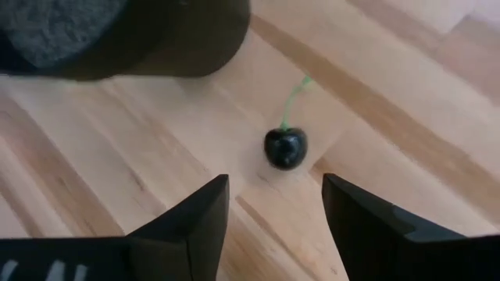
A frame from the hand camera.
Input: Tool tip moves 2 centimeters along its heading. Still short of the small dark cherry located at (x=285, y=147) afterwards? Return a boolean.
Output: true
